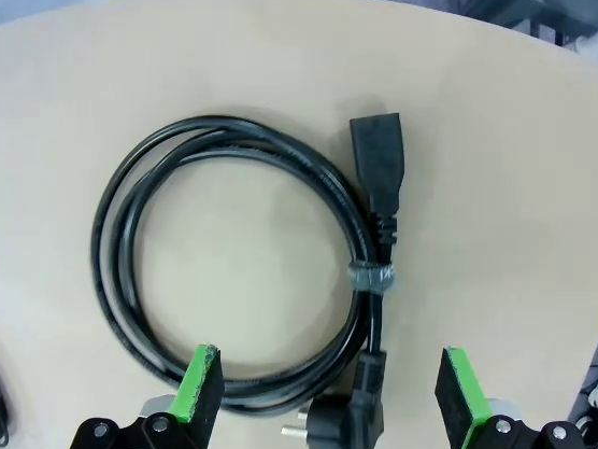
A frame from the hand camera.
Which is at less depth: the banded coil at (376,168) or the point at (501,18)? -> The banded coil at (376,168) is closest.
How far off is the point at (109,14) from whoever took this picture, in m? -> 0.185 m from the camera.
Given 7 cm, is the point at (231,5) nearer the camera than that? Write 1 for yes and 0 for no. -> 0
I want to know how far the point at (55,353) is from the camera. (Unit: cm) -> Looks like 22.6 cm.
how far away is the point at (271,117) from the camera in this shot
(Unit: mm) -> Estimated at 186 mm.
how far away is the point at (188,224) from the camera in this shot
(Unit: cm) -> About 19.9 cm.
